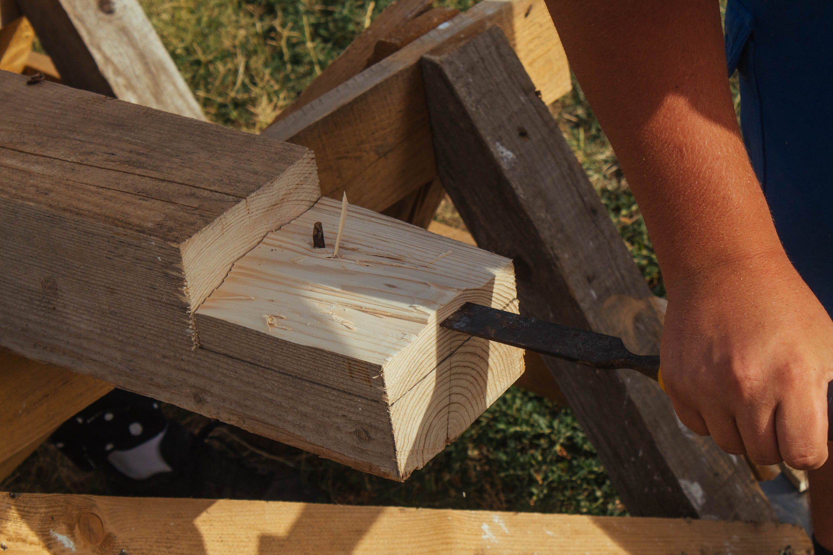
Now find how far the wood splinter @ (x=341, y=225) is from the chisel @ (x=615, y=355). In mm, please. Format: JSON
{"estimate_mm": 190}
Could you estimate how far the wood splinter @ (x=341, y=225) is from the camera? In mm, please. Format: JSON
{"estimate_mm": 745}
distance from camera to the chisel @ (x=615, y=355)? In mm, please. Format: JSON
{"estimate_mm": 701}
